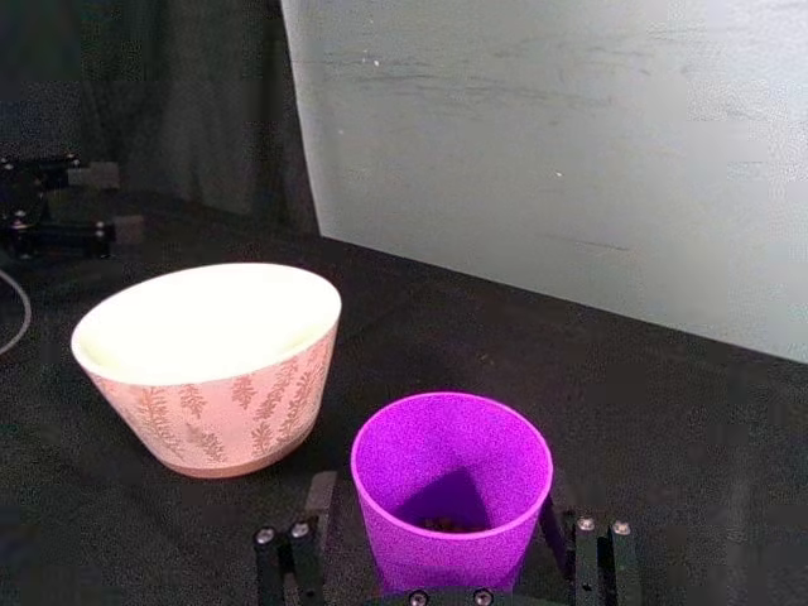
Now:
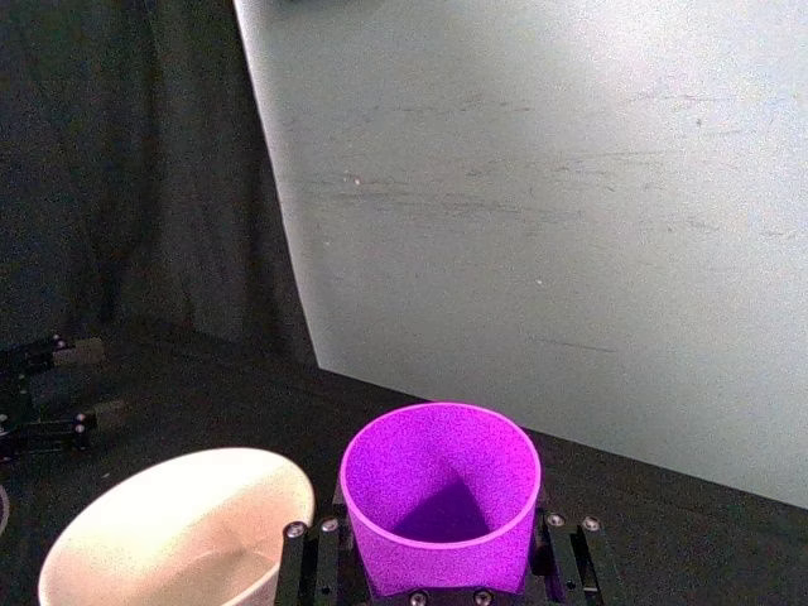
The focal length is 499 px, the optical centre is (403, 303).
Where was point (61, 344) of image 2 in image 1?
[76, 162]
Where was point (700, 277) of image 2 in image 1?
[726, 170]
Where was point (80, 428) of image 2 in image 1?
[100, 234]
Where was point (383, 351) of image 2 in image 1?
[390, 247]
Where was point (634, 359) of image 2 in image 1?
[646, 257]
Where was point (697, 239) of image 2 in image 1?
[730, 129]
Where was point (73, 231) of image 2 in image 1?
[77, 92]
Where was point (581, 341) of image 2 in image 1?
[594, 238]
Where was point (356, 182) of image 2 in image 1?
[375, 63]
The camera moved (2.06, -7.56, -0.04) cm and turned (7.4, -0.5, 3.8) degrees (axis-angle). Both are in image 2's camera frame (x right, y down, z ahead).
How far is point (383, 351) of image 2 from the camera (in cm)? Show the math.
Same point in image 1: (390, 247)
Lens distortion: small
Without the rotation = (390, 247) rotated by (-7.4, 0.5, -3.8) degrees = (393, 312)
Disparity in y = 312 − 351 = -39 px
Pixels from centre = 312 − 303 = 9 px
Depth = (focal length × move down − pixels from centre × move ahead) ÷ disparity = (499 × (-7.56) − 9 × (-0.04)) ÷ (-39) = (-3772.44 − (-0.36)) ÷ (-39) = -3772.08 ÷ (-39) = 96.7 cm
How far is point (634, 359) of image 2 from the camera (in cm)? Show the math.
Same point in image 1: (646, 257)
Lens distortion: small
Without the rotation = (646, 257) rotated by (-7.4, 0.5, -3.8) degrees = (649, 305)
Disparity in y = 305 − 359 = -54 px
Pixels from centre = 305 − 303 = 2 px
Depth = (focal length × move down − pixels from centre × move ahead) ÷ disparity = (499 × (-7.56) − 2 × (-0.04)) ÷ (-54) = (-3772.44 − (-0.08)) ÷ (-54) = -3772.36 ÷ (-54) = 69.9 cm
